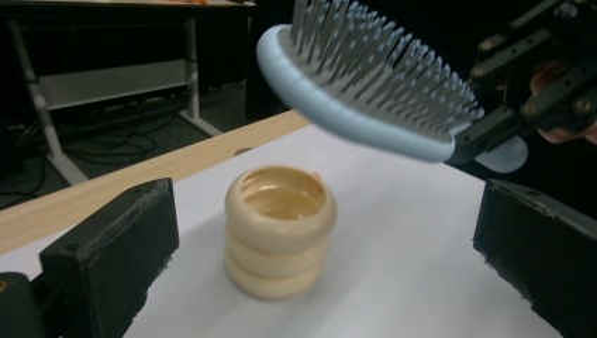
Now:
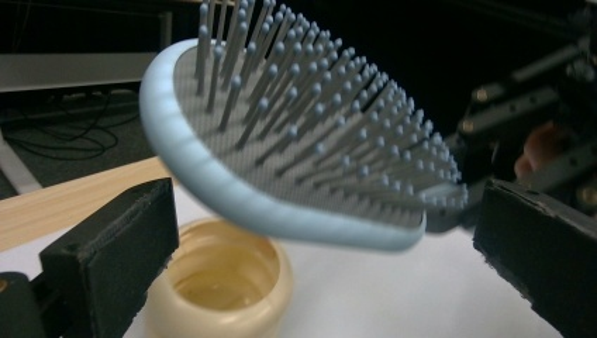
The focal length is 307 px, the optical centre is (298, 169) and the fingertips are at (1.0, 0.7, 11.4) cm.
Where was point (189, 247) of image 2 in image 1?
[252, 189]
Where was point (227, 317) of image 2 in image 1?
[286, 225]
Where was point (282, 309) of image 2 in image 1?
[328, 226]
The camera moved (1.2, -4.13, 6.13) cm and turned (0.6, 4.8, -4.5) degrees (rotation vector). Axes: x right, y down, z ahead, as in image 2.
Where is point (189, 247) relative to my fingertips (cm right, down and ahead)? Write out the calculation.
Match in image 1: (252, 189)
Lens distortion: small
Corrected for the turn = (252, 189) rotated by (-0.6, -4.8, 4.5) degrees = (224, 188)
Parallax in y = 188 - 247 = -59 px
Pixels from centre = 188 - 169 = 19 px
Depth = (focal length · move down - pixels from centre · move ahead) / parallax = (307 · (-4.13) - 19 · 6.13) / (-59) = (-1267.91 - 116.47) / (-59) = -1384.38 / (-59) = 23.5 cm
Right of the camera = (x - centre x) · depth / focal length = (189 - 298) · 23.5 / 307 = -8.3 cm
Down from the camera = (y - centre y) · depth / focal length = (247 - 169) · 23.5 / 307 = 6.0 cm
From the fingertips = (right, down, depth) - fingertips = (-8.3, 6.0, 23.5) - (1.0, 0.7, 11.4) = (-9.3, 5.3, 12.1) cm
If I closed now, would that point be between the fingertips? no
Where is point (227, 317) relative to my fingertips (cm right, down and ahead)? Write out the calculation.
Match in image 1: (286, 225)
Lens distortion: small
Corrected for the turn = (286, 225) rotated by (-0.6, -4.8, 4.5) degrees = (256, 227)
Parallax in y = 227 - 317 = -90 px
Pixels from centre = 227 - 169 = 58 px
Depth = (focal length · move down - pixels from centre · move ahead) / parallax = (307 · (-4.13) - 58 · 6.13) / (-90) = (-1267.91 - 355.54) / (-90) = -1623.45 / (-90) = 18.0 cm
Right of the camera = (x - centre x) · depth / focal length = (227 - 298) · 18.0 / 307 = -4.2 cm
Down from the camera = (y - centre y) · depth / focal length = (317 - 169) · 18.0 / 307 = 8.7 cm
From the fingertips = (right, down, depth) - fingertips = (-4.2, 8.7, 18.0) - (1.0, 0.7, 11.4) = (-5.2, 8.0, 6.6) cm
If I closed now, would that point be between the fingertips? no
